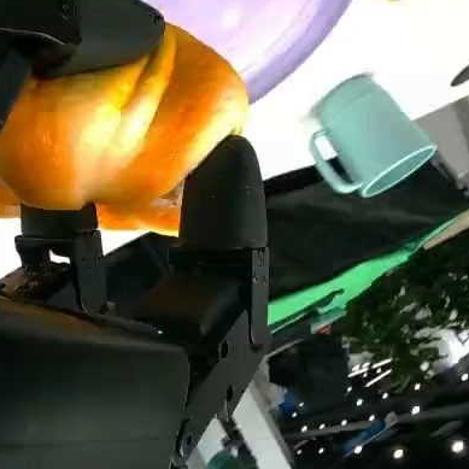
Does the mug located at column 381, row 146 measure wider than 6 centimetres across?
Yes.
